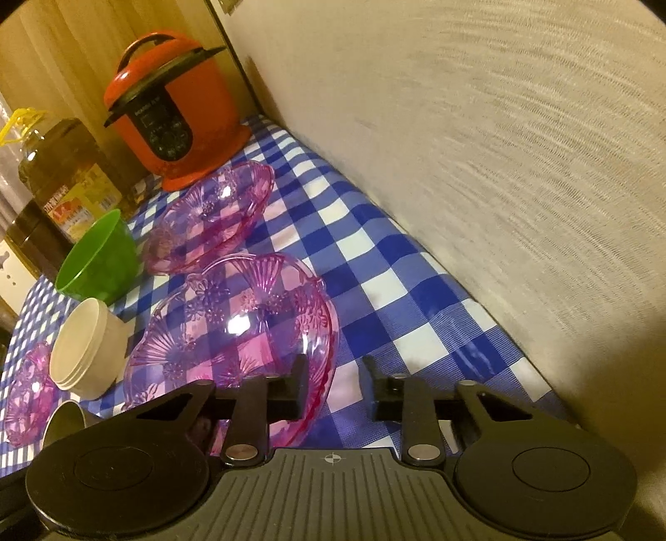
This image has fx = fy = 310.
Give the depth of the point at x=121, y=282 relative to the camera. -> Roughly 35.1 cm from the viewpoint.
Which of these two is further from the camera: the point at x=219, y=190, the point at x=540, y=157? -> The point at x=219, y=190 is deeper.
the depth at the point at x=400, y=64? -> About 13.1 cm.
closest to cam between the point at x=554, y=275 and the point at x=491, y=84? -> It looks like the point at x=491, y=84 is nearer.
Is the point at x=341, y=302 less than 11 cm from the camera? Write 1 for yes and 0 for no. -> 0
